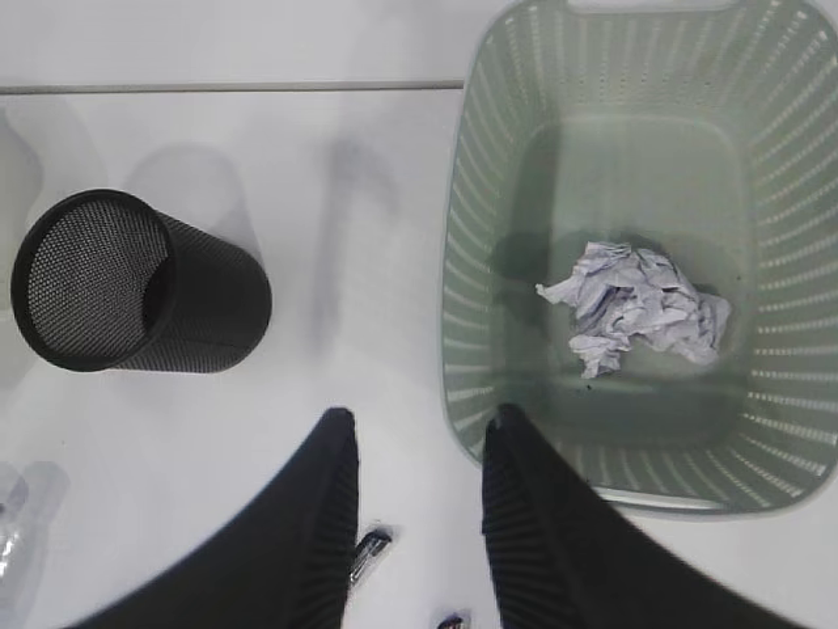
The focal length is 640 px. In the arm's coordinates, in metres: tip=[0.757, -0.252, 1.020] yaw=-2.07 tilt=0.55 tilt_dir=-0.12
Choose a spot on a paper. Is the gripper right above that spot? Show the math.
Paper: pixel (626, 294)
Where the gripper would land: (501, 371)
Offset right in the image: about 0.060 m
Offset up in the image: about 0.038 m
Image right, in the arm's axes = (cos(yaw), sin(yaw)) = (cos(-2.07), sin(-2.07)) = (-0.479, -0.878)
Image up, in the arm's axes = (-sin(yaw), cos(yaw)) = (0.878, -0.479)
Move = offset right * image right + offset up * image up = 0.060 * (-0.479, -0.878) + 0.038 * (0.878, -0.479) = (0.005, -0.071) m
New position = tip + move = (0.757, -0.252) + (0.005, -0.071) = (0.762, -0.323) m
Distance to move = sqrt(0.005^2 + (-0.071)^2) = 0.071 m
Lined up (within 0.02 m)? 0.071 >= 0.02, so no
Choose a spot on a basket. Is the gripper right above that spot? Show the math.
Basket: pixel (676, 131)
Where the gripper would land: (501, 371)
Offset right in the image: about 0.093 m
Offset up in the image: about 0.126 m
Image right, in the arm's axes = (cos(yaw), sin(yaw)) = (cos(-2.07), sin(-2.07)) = (-0.479, -0.878)
Image up, in the arm's axes = (-sin(yaw), cos(yaw)) = (0.878, -0.479)
Move = offset right * image right + offset up * image up = 0.093 * (-0.479, -0.878) + 0.126 * (0.878, -0.479) = (0.066, -0.142) m
New position = tip + move = (0.757, -0.252) + (0.066, -0.142) = (0.823, -0.394) m
Distance to move = sqrt(0.066^2 + (-0.142)^2) = 0.157 m
Lined up (within 0.02 m)? 0.157 >= 0.02, so no
